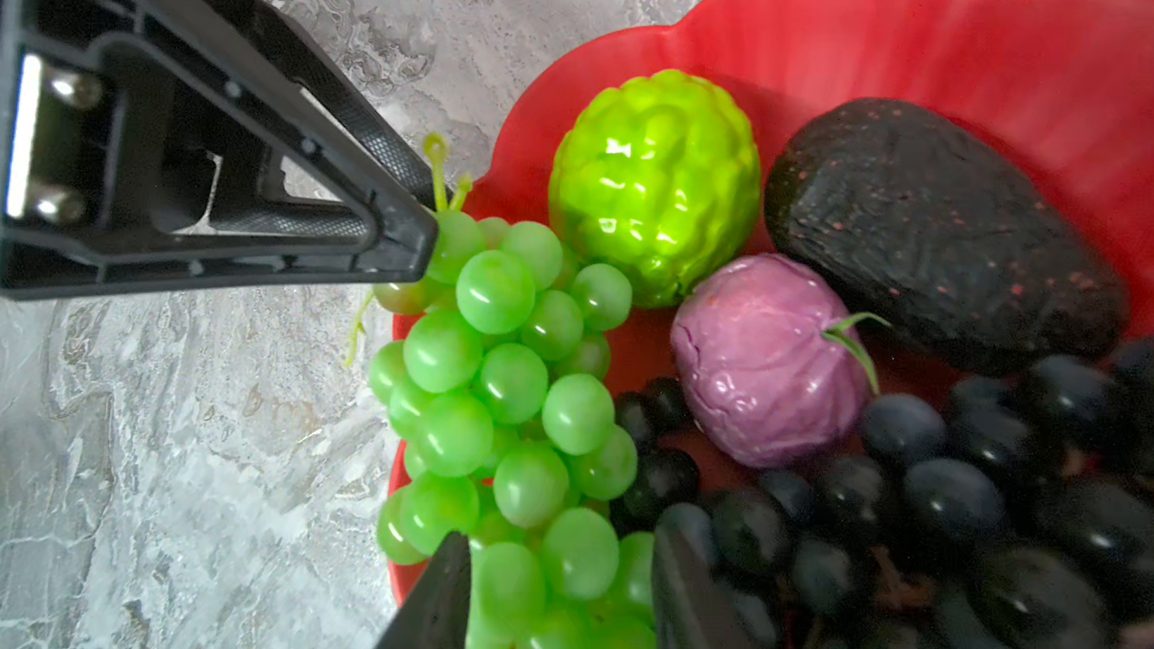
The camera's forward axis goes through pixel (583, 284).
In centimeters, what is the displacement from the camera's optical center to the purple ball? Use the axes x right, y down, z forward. (5.5, 2.4, 12.0)
